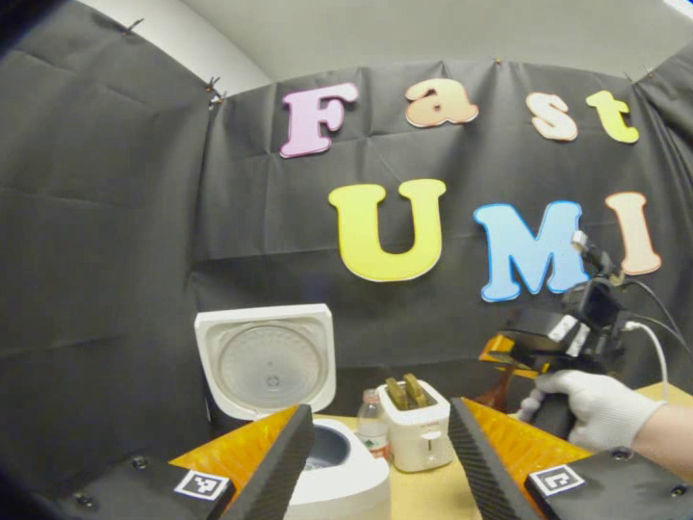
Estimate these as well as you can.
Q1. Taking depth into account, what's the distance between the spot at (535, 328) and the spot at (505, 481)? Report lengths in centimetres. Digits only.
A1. 18.7

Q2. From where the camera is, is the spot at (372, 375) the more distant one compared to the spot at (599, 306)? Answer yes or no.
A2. yes

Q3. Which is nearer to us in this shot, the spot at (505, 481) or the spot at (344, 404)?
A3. spot at (505, 481)

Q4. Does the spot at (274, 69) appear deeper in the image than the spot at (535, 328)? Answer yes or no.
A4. yes

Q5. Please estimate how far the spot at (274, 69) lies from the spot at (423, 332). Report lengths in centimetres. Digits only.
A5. 273.5

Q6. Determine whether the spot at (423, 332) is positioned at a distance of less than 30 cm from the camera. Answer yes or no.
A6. no

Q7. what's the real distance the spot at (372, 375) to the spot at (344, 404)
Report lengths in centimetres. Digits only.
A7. 15.9

